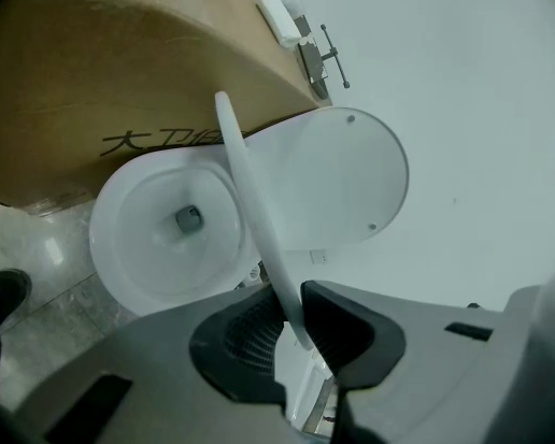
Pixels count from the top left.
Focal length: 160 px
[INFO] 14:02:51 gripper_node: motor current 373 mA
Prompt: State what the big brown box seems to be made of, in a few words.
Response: Brown cardboard

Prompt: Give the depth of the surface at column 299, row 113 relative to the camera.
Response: 0.335 meters

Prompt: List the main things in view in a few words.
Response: Toilet, cardboard box, clamp, gripper, tiled floor

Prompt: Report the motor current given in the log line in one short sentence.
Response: The motor current is 373 mA.

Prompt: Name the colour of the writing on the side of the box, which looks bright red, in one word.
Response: Black

